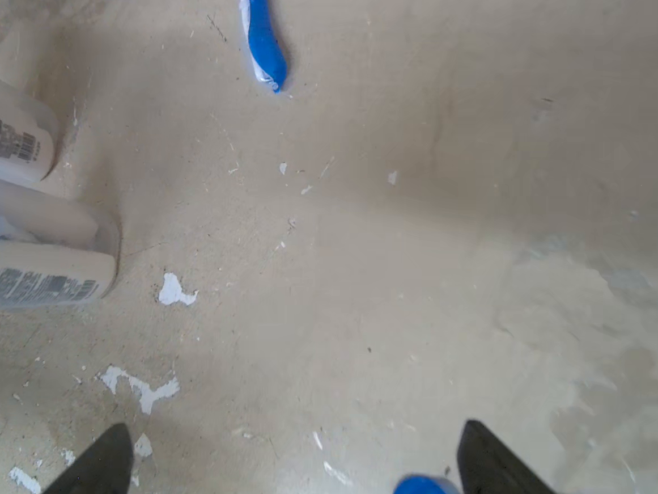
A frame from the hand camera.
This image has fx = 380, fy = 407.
nearer of the spot at (470, 202) and the spot at (275, 21)	the spot at (470, 202)
the spot at (433, 171) → the spot at (275, 21) length	15.2 cm
the spot at (403, 352) z distance from camera	22.5 cm
the spot at (389, 396) z distance from camera	22.4 cm
the spot at (233, 364) distance from viewpoint	24.5 cm
